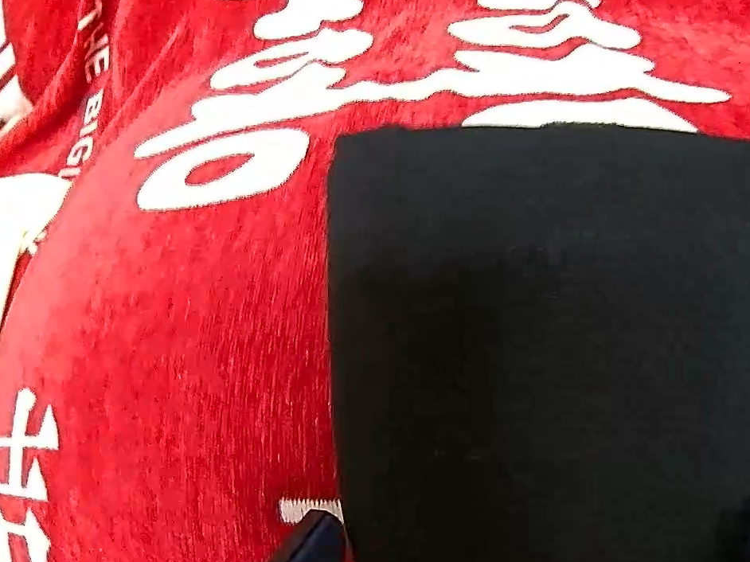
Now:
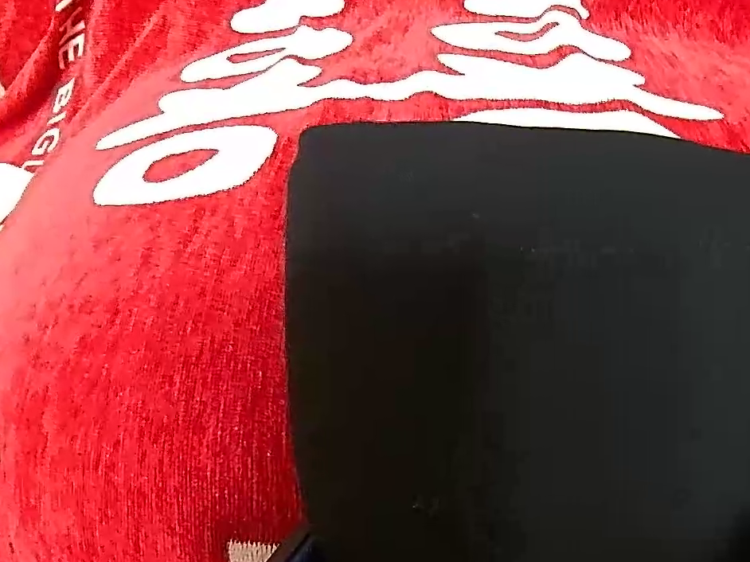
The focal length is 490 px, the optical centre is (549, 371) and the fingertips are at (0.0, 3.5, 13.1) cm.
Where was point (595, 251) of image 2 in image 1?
[607, 242]
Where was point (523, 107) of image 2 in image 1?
[537, 100]
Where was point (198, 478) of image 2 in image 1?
[253, 445]
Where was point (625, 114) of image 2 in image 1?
[633, 102]
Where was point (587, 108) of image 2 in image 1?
[597, 98]
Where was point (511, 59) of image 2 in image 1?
[525, 52]
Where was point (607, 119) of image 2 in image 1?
[616, 110]
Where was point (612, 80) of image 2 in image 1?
[622, 68]
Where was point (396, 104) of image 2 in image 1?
[417, 104]
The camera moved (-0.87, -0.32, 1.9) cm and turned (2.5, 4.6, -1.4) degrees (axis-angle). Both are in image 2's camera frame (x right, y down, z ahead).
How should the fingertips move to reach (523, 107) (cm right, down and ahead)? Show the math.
Same point in image 1: (537, 100)
Lens distortion: too large to triangulate
Depth ≈ 21.6 cm
Right of the camera ≈ -1.3 cm
Down from the camera ≈ -13.0 cm
From the fingertips = (right, down, depth) - fingertips = (-1.3, -13.0, 21.6) - (0.0, 3.5, 13.1) = (-1.3, -16.5, 8.5) cm
Between the fingers? no
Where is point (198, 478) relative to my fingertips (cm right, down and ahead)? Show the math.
Same point in image 1: (253, 445)
Lens distortion: too large to triangulate
Depth ≈ 11.9 cm
Right of the camera ≈ -10.7 cm
Down from the camera ≈ 3.3 cm
From the fingertips = (right, down, depth) - fingertips = (-10.7, 3.3, 11.9) - (0.0, 3.5, 13.1) = (-10.7, -0.2, -1.2) cm
Between the fingers? no
